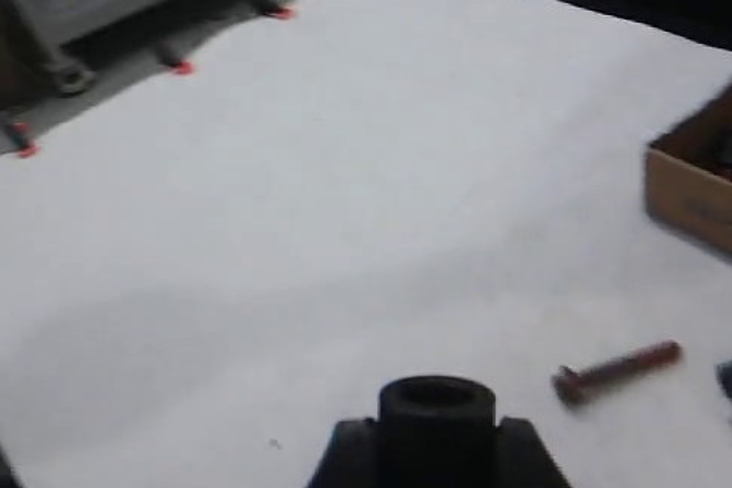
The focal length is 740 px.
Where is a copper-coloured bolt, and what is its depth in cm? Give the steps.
Location: (572, 385)
Opposite edges: (555, 389), (678, 358)
Apparent size = sqrt((678 - 555)^2 + (389 - 358)^2) = 127 px
Real size: about 7.3 cm
Depth = focal length * real size / apparent size = 740 * 7.3 / 127 = 42.5 cm
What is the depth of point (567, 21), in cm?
70.4
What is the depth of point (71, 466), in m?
0.457
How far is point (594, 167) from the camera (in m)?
0.558
